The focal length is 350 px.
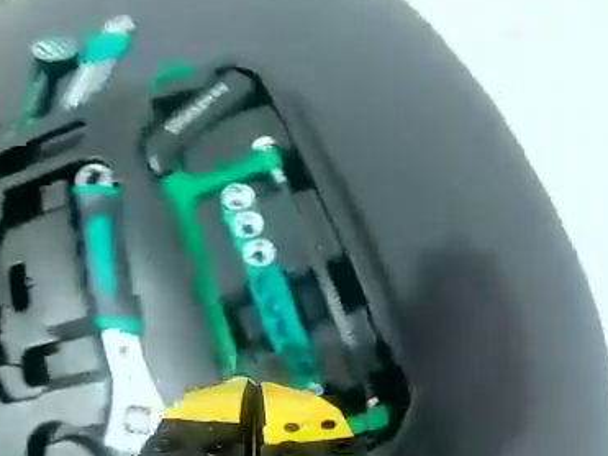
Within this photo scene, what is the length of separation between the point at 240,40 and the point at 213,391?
313 mm

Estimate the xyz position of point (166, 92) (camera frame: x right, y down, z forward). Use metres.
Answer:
(-0.096, -0.097, 0.219)

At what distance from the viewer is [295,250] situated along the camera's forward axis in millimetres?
193

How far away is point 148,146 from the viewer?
0.656 ft

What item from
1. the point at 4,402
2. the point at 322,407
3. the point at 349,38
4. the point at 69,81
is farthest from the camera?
the point at 349,38

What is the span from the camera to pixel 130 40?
0.932 feet

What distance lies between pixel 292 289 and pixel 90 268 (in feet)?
0.372

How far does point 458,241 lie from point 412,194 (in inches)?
1.96

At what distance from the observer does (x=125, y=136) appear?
20.0cm

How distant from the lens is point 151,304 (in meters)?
0.165

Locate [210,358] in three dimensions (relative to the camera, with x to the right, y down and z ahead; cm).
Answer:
(-4.5, 6.6, 16.1)

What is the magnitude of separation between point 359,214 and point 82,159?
19.1cm

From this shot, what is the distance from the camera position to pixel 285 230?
19.6cm

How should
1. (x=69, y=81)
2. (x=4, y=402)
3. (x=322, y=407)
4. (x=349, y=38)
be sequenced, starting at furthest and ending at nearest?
(x=349, y=38) > (x=69, y=81) > (x=4, y=402) > (x=322, y=407)

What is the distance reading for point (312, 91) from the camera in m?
0.281

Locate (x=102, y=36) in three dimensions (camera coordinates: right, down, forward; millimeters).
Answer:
(-202, -201, 274)

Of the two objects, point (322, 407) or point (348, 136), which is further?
point (348, 136)

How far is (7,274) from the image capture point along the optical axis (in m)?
0.161

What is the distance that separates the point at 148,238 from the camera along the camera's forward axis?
17.8 centimetres

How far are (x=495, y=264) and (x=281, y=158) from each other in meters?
0.181

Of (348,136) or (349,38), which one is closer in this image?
(348,136)

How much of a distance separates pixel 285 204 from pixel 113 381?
0.139 meters
